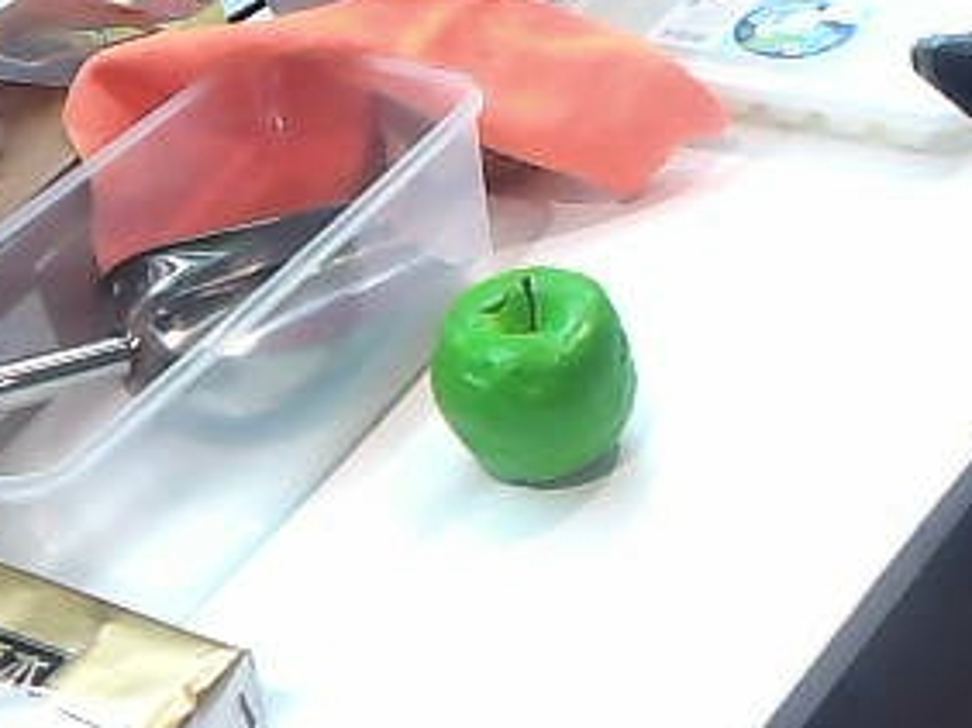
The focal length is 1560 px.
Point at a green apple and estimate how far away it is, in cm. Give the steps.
Location: (532, 370)
Edge pixels: (532, 267), (532, 488)
Size in pixels = 488 - 267 = 221 px
Real size ≈ 8.5 cm
Distance = focal length * real size / size in pixels = 1560 * 8.5 / 221 = 60.0 cm
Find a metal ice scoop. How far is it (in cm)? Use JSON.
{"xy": [143, 312], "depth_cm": 67.3}
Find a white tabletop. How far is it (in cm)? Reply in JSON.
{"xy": [856, 326], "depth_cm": 67.0}
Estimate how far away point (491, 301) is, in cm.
60.3
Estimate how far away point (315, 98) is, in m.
0.726
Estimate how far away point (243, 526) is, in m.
0.605
